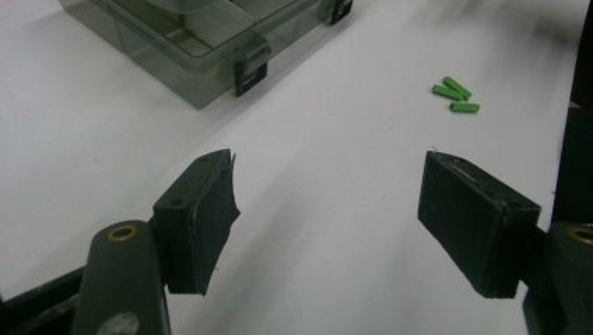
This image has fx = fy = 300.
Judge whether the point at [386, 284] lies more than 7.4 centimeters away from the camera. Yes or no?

Yes.

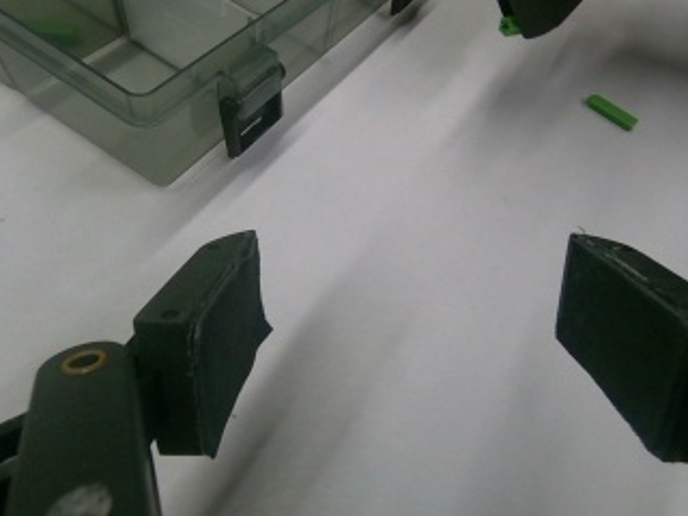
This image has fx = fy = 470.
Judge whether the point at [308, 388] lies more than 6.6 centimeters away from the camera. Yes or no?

Yes.

